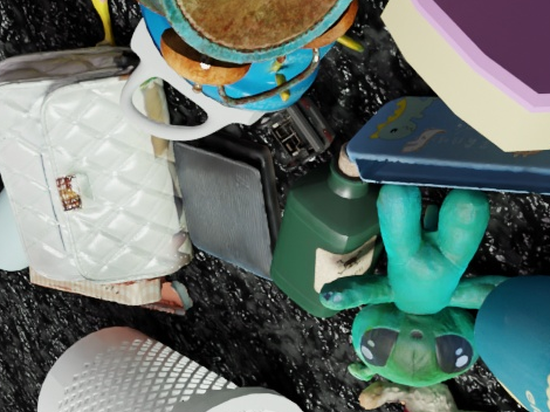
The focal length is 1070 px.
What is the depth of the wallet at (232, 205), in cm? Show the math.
Endpoints: (222, 131), (247, 271)
Physical span ≈ 10.9 cm
Apparent span = √((247 - 222)² + (271 - 131)²) = 142 px
Distance = focal length · physical span / apparent span = 1070 · 10.9 / 142 = 82.1 cm
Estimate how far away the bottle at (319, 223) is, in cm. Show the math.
Endpoints: (331, 161), (330, 316)
Physical span ≈ 10.4 cm
Apparent span = √((331 - 330)² + (316 - 161)²) = 155 px
Distance = focal length · physical span / apparent span = 1070 · 10.4 / 155 = 71.8 cm
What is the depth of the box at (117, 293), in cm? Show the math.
Endpoints: (29, 269), (192, 300)
Physical span ≈ 15.5 cm
Apparent span = √((192 - 29)² + (300 - 269)²) = 166 px
Distance = focal length · physical span / apparent span = 1070 · 15.5 / 166 = 99.9 cm
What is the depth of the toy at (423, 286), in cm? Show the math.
Endpoints: (411, 186), (411, 386)
Physical span ≈ 13.0 cm
Apparent span = 386 - 186 = 200 px
Distance = focal length · physical span / apparent span = 1070 · 13.0 / 200 = 69.5 cm
